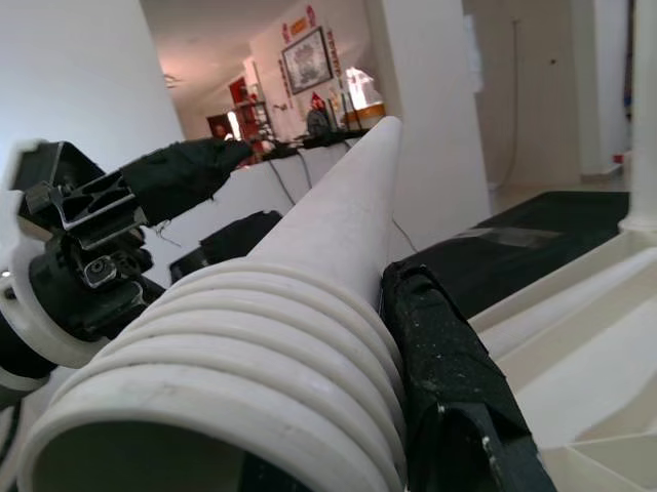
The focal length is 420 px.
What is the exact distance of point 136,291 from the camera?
176 mm

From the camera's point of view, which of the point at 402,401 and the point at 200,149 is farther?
the point at 200,149

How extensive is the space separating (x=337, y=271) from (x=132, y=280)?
0.429 ft

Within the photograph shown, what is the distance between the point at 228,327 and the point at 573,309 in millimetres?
347

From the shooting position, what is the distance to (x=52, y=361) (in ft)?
0.582

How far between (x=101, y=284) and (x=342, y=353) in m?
0.146

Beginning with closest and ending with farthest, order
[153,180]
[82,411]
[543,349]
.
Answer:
[82,411] < [153,180] < [543,349]

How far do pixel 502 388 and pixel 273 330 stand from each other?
34mm

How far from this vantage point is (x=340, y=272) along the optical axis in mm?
79

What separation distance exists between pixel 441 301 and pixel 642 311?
35.4 centimetres

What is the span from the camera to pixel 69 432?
63 mm

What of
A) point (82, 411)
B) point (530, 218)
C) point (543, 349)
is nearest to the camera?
point (82, 411)

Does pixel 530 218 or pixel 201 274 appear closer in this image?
pixel 201 274

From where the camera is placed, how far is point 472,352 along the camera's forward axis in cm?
6.5

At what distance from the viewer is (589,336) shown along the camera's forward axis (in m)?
0.316

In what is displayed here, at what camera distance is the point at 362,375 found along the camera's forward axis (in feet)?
0.196

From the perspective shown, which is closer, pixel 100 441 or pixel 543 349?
pixel 100 441

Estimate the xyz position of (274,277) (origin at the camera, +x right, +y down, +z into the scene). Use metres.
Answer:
(-0.009, 0.006, 0.066)

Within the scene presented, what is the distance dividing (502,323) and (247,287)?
0.314 metres

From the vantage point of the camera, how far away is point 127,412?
0.180 feet

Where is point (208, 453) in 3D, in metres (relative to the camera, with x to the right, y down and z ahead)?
(-0.022, 0.038, 0.075)

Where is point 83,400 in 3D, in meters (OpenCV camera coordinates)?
(-0.034, 0.022, 0.057)

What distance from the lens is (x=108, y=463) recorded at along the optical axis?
67 millimetres
